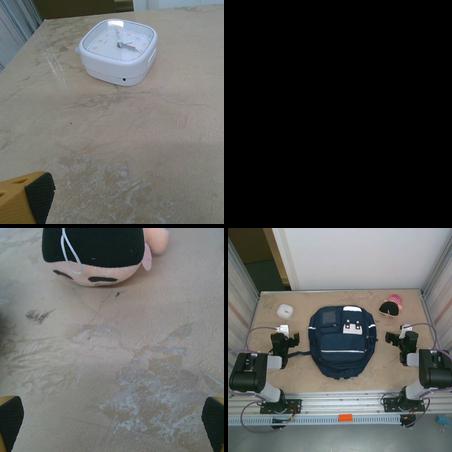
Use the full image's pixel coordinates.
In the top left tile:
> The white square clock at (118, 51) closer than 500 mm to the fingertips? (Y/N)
Y.
